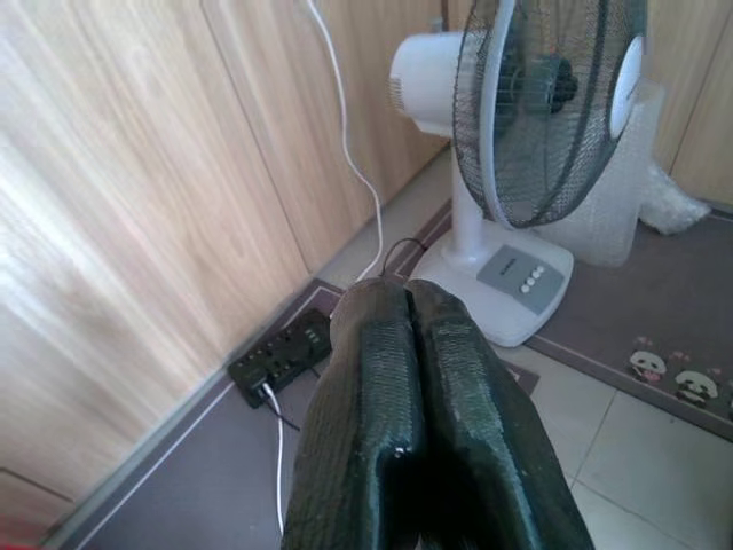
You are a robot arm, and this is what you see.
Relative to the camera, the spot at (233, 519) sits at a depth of 27in.
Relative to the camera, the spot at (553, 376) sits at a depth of 29in.
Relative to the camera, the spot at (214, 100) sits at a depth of 25in.
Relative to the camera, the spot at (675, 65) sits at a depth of 30in.
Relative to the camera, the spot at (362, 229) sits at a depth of 40in.
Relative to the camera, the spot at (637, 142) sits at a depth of 28in.
